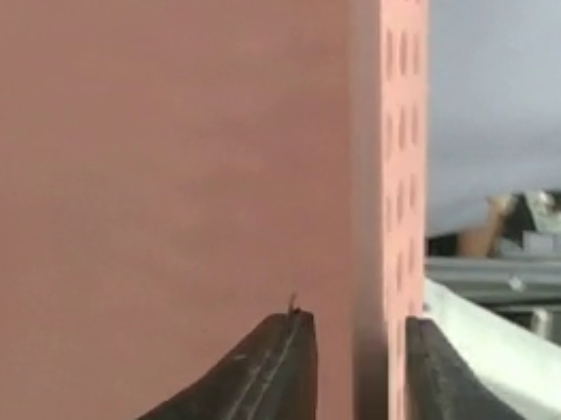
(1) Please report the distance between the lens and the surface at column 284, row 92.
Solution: Approx. 8.1 in.
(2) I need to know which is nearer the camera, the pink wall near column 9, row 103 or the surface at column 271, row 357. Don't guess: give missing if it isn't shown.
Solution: The surface at column 271, row 357.
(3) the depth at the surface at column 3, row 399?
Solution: Approx. 9.4 in.
